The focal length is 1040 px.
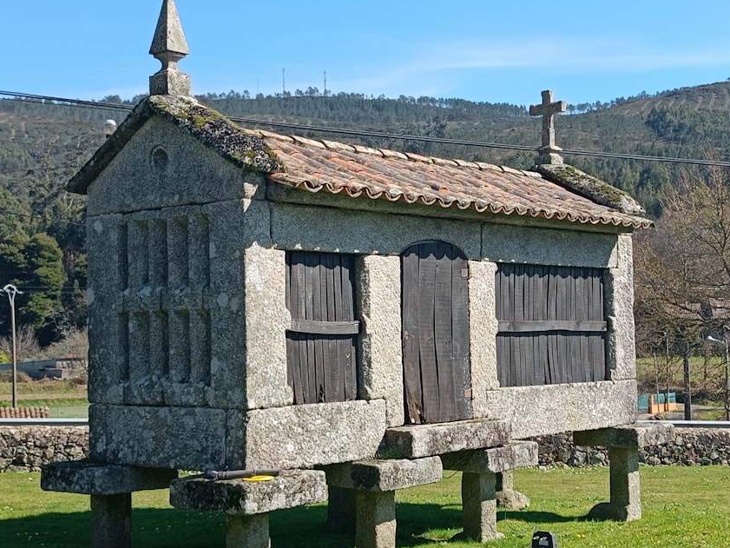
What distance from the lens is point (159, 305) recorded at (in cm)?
769

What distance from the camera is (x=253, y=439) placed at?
7047mm

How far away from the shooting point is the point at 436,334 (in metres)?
8.46

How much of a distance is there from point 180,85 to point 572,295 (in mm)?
4211

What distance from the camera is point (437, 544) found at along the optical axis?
8919 mm

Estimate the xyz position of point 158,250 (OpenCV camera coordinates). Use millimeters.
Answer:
(-1550, -176, 7829)

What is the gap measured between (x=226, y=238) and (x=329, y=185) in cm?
81

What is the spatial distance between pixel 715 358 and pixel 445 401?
21460 mm

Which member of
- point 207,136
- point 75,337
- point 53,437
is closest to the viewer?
point 207,136

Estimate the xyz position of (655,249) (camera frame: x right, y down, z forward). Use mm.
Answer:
(7893, -660, 28065)

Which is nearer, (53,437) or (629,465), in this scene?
(629,465)

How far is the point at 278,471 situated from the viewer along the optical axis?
7191mm

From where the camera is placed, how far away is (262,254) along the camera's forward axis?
284 inches

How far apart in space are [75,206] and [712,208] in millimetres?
50213

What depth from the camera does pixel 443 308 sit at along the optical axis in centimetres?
853

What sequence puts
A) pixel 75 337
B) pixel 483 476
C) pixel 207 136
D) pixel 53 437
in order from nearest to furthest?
pixel 207 136 → pixel 483 476 → pixel 53 437 → pixel 75 337

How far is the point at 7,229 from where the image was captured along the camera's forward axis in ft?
193

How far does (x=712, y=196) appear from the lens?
81.9 feet

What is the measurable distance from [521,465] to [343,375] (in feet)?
6.21

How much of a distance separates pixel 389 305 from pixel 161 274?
1746 mm

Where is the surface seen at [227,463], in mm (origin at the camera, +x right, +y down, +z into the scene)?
(-939, 1296, 7123)

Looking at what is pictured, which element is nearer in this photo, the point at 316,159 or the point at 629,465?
the point at 316,159
